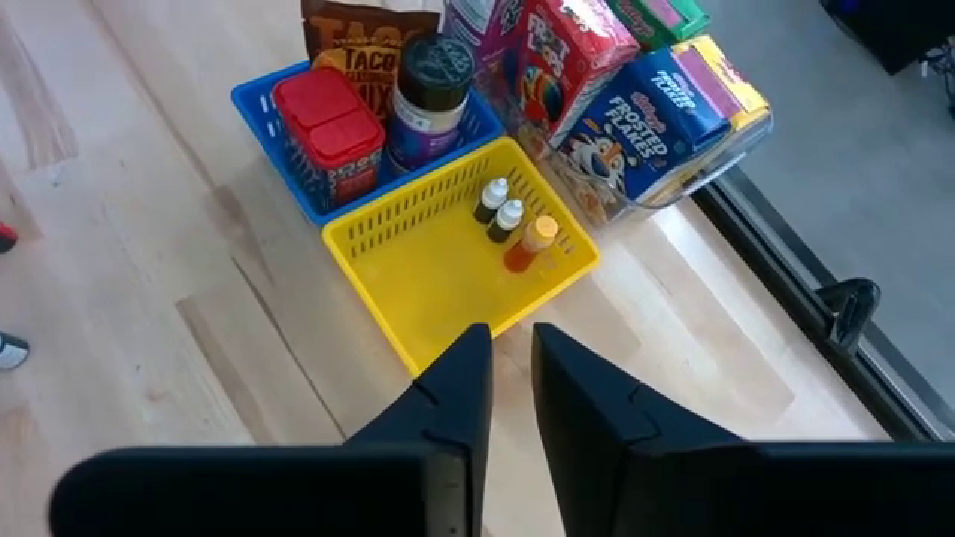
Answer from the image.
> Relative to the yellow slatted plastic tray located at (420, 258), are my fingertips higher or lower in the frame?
Lower.
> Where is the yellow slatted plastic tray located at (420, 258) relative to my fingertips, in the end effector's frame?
Left 52 mm; down 65 mm; forward 241 mm.
